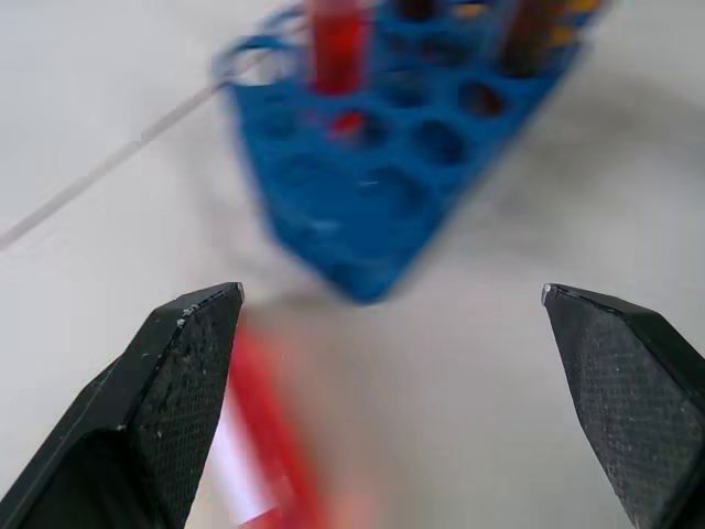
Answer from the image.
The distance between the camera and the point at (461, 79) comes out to 8.2 in.
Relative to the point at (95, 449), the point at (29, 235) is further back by 6.4 in.
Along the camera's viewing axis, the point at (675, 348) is 2.6 in out.
